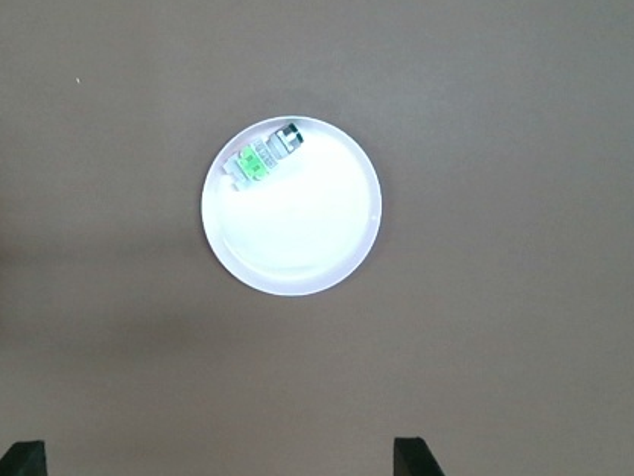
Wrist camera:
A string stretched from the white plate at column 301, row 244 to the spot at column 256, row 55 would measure 7.9 in.
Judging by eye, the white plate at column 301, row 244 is 24.6 in from the camera.
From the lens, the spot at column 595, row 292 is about 26.2 in away.
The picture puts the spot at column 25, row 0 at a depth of 22.4 in.
